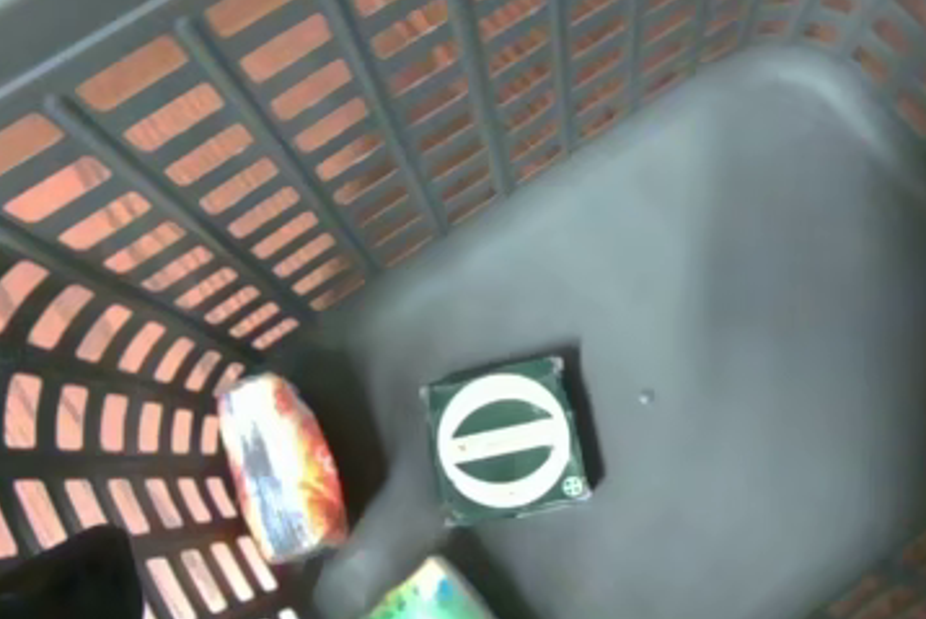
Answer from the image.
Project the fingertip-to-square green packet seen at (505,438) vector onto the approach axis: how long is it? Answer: The fingertips would come level with the square green packet seen at (505,438) after a forward move of 8.8in.
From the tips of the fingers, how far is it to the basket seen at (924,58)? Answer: Distance from the claw tips to the basket seen at (924,58) is estimated at 14.3in.
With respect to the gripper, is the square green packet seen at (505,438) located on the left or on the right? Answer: To line up with the square green packet seen at (505,438), the gripper must shift left.
